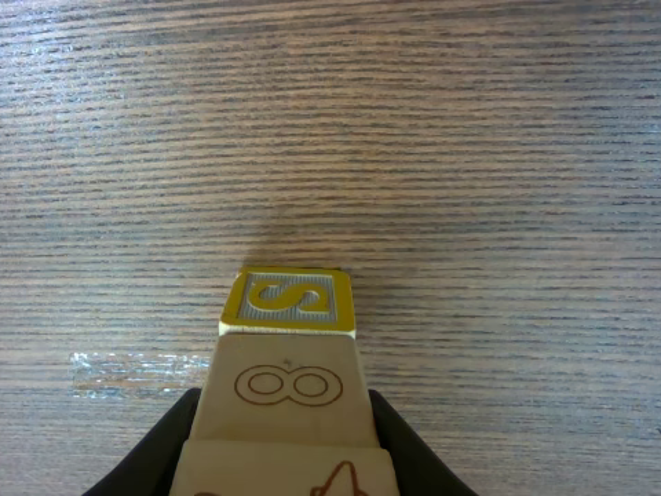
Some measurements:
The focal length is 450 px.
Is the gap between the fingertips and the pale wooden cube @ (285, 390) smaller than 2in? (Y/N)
Y
